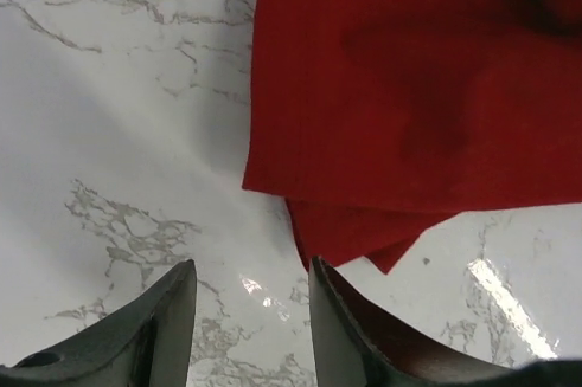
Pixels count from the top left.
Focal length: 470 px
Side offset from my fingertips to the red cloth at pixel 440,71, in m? Right by 0.061 m
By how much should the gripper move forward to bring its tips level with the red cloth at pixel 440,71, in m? 0.049 m
